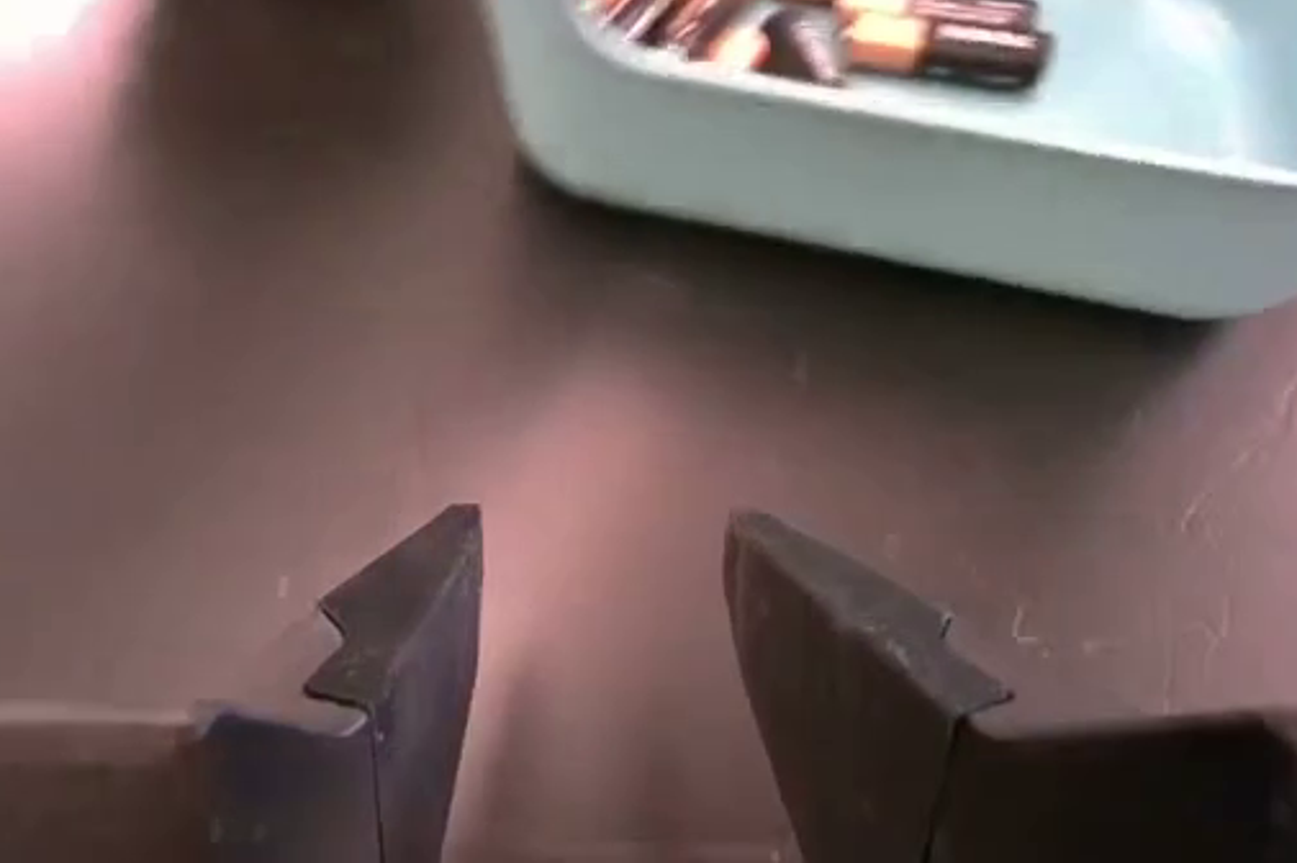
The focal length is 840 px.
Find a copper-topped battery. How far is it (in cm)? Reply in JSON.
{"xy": [902, 44], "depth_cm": 20.8}
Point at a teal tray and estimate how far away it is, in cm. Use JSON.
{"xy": [1131, 186], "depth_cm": 14.8}
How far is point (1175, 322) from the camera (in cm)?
18.1
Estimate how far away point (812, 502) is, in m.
0.16
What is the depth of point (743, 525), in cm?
10.0
